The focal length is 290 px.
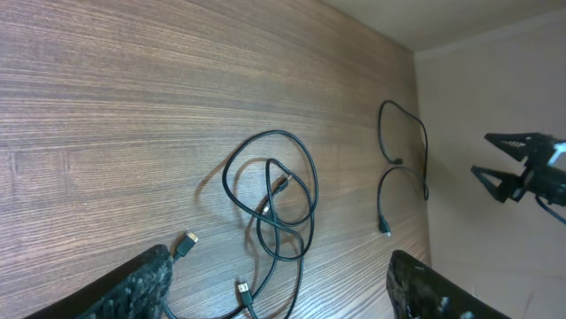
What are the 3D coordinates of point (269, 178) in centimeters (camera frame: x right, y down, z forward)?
(-2.2, 2.8, 44.1)

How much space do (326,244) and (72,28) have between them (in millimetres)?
478

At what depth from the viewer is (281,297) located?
17.64 inches

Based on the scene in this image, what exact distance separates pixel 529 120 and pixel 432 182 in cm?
28.9

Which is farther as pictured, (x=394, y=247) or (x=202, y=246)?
(x=394, y=247)

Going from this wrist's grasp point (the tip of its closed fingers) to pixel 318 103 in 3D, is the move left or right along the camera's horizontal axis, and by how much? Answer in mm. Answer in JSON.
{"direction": "right", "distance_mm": 68}

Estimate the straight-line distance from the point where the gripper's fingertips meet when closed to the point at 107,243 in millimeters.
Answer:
266

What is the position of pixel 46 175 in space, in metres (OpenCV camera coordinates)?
(-0.215, 0.013, 0.257)

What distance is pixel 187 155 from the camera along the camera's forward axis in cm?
35.3

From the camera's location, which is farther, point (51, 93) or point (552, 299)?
point (552, 299)

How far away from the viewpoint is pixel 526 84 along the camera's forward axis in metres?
0.718

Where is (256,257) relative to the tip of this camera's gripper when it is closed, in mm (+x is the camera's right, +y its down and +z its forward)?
(-38, 107, 323)

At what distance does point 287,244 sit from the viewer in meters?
0.464

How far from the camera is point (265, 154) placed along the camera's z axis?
1.451ft

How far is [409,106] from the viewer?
0.841 metres

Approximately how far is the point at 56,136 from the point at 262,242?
0.919 feet

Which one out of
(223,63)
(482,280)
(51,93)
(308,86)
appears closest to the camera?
(51,93)

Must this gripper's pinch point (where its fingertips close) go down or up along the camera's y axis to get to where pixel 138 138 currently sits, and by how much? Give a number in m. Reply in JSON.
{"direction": "up", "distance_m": 0.058}

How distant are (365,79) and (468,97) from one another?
35.6cm

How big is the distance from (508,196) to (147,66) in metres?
0.657

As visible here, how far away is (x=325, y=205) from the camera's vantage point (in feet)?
1.768

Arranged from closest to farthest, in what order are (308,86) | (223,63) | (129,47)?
(129,47) < (223,63) < (308,86)

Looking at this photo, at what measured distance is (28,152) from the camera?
0.250 m

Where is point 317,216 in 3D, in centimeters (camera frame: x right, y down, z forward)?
(6.0, 10.1, 51.8)

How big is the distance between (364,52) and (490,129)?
0.421 metres

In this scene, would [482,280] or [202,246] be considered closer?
[202,246]

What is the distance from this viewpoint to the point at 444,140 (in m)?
0.853
